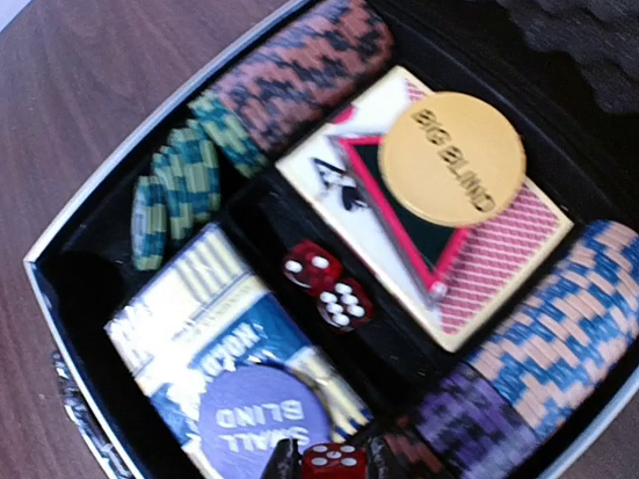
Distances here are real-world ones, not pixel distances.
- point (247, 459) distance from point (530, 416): 91 millimeters
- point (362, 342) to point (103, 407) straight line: 102 millimeters
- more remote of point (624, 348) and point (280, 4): point (280, 4)
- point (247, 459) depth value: 118 millimeters
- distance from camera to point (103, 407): 122 millimeters
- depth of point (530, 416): 92 millimeters
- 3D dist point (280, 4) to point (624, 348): 233 millimeters
